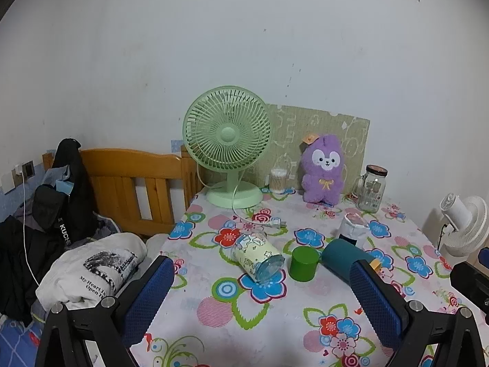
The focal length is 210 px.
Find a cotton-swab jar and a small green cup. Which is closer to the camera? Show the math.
Cotton-swab jar: pixel (278, 181), depth ~ 68.6 cm
Small green cup: pixel (304, 262), depth ~ 33.9 cm
Comparison: 33.9 < 68.6
Answer: small green cup
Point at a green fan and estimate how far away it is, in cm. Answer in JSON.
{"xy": [229, 144], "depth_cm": 47.1}
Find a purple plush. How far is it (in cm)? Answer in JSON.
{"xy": [323, 170], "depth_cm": 61.4}
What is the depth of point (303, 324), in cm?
27.1
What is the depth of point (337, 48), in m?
0.532
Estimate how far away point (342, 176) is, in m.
0.718
